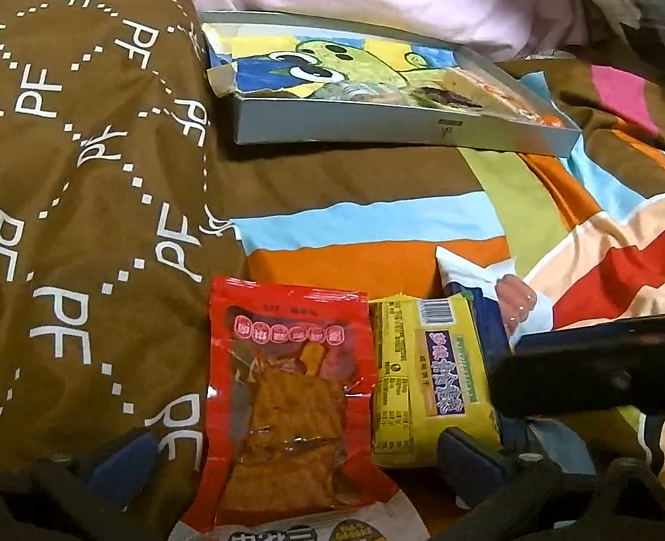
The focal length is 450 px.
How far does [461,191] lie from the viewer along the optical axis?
13.16 inches

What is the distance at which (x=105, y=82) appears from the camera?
223 millimetres

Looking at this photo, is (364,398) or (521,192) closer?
(364,398)

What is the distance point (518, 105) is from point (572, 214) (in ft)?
0.39

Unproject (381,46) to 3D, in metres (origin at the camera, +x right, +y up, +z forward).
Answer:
(0.066, 0.285, 0.517)

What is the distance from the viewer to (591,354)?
0.10 metres

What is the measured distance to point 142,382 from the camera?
0.532 ft

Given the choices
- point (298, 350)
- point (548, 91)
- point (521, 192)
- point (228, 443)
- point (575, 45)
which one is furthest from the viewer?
point (575, 45)

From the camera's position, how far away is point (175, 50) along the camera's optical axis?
26.0 centimetres

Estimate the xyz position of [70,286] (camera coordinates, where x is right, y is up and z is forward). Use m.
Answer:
(-0.105, -0.004, 0.158)

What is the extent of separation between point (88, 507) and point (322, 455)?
9.5cm

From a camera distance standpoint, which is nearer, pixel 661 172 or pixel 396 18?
pixel 661 172

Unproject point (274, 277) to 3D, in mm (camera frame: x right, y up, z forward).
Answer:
(-31, -4, 240)

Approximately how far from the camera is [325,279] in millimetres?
248

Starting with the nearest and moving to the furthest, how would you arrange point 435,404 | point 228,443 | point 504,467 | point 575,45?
point 504,467, point 228,443, point 435,404, point 575,45

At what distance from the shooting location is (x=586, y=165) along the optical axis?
1.434 ft

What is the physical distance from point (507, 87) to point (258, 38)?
0.30 metres

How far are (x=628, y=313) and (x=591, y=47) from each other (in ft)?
1.85

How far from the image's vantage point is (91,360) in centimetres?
14.9

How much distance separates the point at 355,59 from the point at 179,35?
0.26 meters

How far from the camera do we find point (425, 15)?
1.644 feet

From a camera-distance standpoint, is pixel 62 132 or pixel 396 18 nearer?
pixel 62 132

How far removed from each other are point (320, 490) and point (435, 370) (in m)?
0.08
